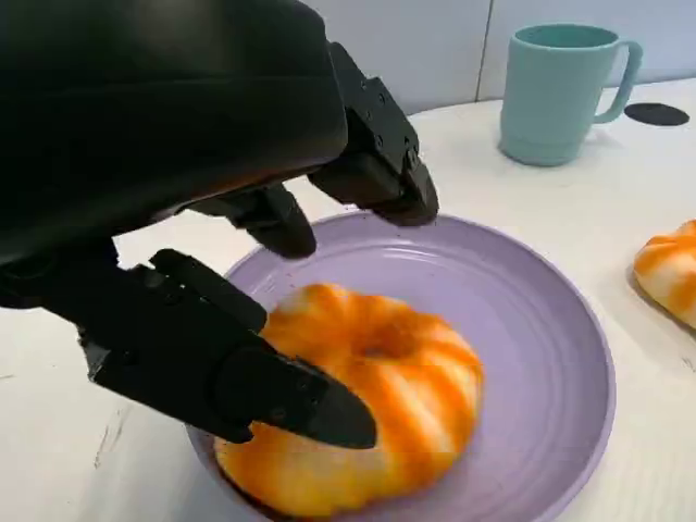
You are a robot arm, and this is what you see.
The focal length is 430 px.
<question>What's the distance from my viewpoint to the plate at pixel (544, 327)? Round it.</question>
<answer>8 in</answer>
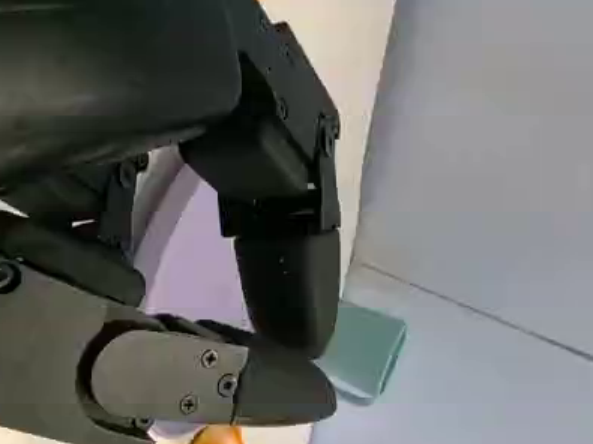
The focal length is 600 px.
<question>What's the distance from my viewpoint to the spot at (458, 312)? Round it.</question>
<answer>23 in</answer>
